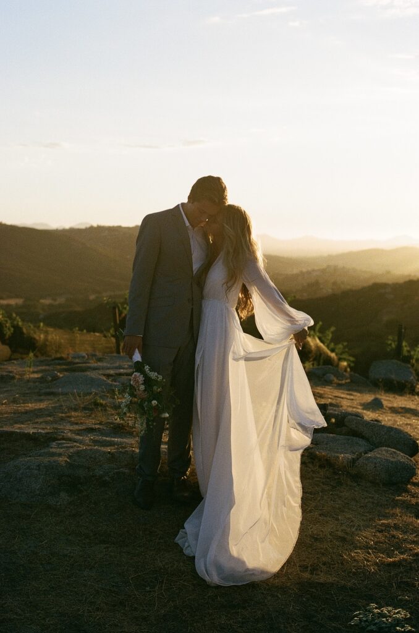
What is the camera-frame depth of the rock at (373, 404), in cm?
939.8
